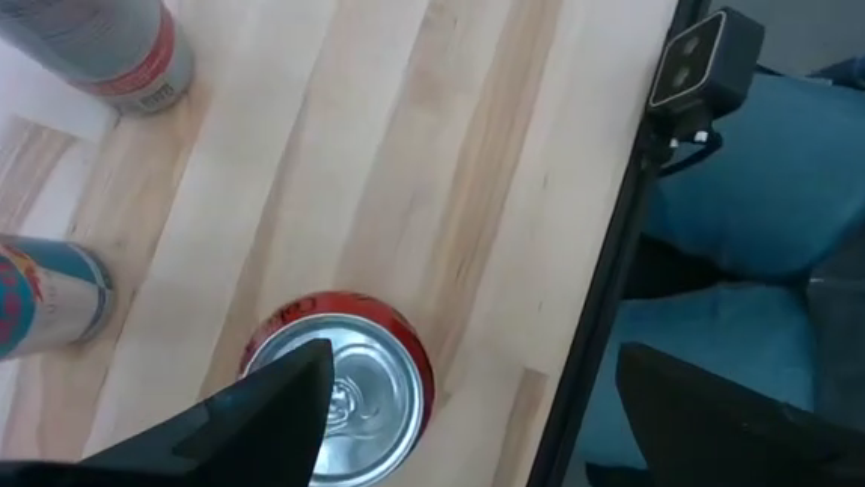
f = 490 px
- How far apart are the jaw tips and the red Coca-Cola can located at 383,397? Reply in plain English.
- The straight-line distance between the gripper tips and the red Coca-Cola can located at 383,397 is 50 millimeters.
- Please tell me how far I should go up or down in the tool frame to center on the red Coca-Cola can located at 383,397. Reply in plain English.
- For the arm to point straight at the red Coca-Cola can located at 383,397, its up/down shift in the gripper frame is 30 millimeters down.
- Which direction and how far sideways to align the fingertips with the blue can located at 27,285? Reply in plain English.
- The TCP must translate sideways to align with the blue can located at 27,285, by 159 millimeters to the left.
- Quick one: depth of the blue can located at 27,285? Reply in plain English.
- The distance between the lens and the blue can located at 27,285 is 177 millimeters.
